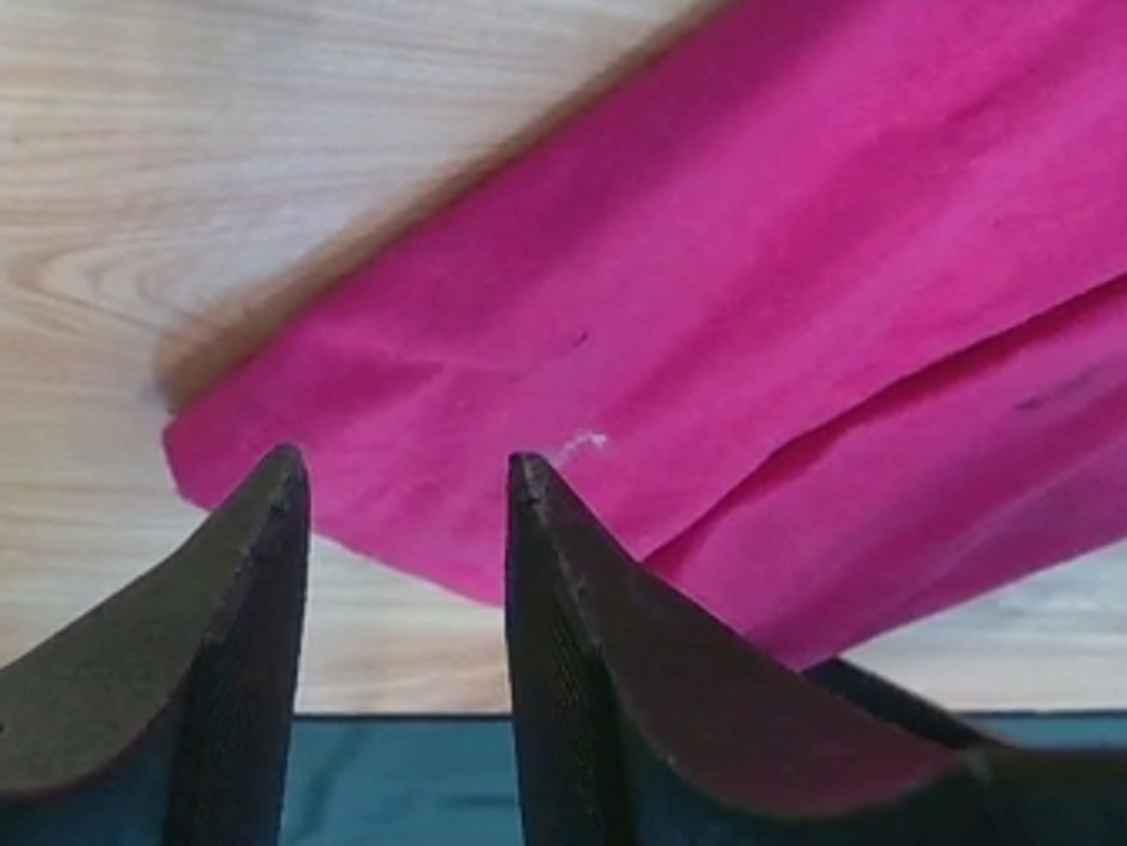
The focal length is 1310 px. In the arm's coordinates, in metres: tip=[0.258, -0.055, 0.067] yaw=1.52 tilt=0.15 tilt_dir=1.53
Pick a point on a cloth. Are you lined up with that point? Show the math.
Cloth: pixel (1035, 229)
Going straight down, the gripper lands at: (347, 129)
Offset right in the picture ≈ 0.116 m
Offset up in the picture ≈ -0.032 m
Picture right, in the arm's axes = (cos(yaw), sin(yaw)) = (cos(1.52), sin(1.52)) = (0.051, 0.999)
Picture up, in the arm's axes = (-sin(yaw), cos(yaw)) = (-0.999, 0.051)
Move = offset right × picture right + offset up × picture up = 0.116 × (0.051, 0.999) + (-0.032) × (-0.999, 0.051) = (0.038, 0.114) m
Target = tip + move = (0.258, -0.055) + (0.038, 0.114) = (0.296, 0.059) m
Length of the move = √(0.038² + 0.114²) = 0.120 m
Lined up (within 0.02 m)? 0.120 ≥ 0.02, so no
